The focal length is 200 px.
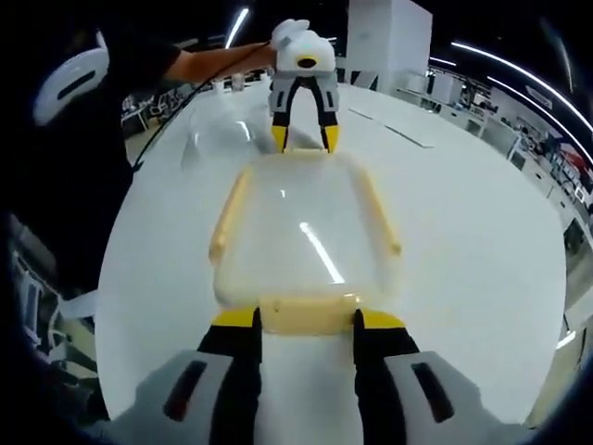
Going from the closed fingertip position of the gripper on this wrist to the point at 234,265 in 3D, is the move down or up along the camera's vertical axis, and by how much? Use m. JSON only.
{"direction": "up", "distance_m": 0.024}

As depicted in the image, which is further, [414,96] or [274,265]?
[414,96]

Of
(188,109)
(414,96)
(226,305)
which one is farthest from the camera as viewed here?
(414,96)

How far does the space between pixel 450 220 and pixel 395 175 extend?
3.86 inches

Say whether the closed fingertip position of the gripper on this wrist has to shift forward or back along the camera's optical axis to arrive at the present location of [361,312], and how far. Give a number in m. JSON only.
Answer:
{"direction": "back", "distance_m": 0.026}

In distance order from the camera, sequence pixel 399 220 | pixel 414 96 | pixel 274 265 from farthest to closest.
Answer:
pixel 414 96 > pixel 399 220 > pixel 274 265

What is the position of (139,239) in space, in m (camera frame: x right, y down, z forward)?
(-0.187, 0.015, 0.160)

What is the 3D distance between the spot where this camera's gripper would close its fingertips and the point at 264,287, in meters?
0.04

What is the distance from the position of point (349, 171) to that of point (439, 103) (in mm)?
2439

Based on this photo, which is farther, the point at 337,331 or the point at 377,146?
the point at 377,146

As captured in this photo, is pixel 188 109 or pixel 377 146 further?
pixel 188 109

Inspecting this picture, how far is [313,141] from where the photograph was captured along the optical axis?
1.032 ft

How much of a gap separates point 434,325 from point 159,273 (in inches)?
9.02

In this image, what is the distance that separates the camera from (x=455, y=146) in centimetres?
38.8

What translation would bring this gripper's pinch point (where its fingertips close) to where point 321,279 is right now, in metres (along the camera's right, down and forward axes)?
(0.000, -0.016, 0.011)

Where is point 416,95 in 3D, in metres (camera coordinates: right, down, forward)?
(1.536, -1.813, 1.954)

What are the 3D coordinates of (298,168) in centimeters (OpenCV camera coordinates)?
(-0.9, -7.4, 24.3)

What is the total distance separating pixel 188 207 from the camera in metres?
0.20

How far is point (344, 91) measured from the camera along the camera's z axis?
86.2 centimetres

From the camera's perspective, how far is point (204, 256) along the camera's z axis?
151 millimetres

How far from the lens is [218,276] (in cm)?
13.8

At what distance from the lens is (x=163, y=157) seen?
1.013ft

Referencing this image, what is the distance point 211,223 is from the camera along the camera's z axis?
177mm

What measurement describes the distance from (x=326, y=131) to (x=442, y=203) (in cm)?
18.2

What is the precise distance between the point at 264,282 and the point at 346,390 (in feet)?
0.31

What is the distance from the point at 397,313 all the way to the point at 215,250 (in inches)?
6.03

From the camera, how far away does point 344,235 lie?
0.17 m
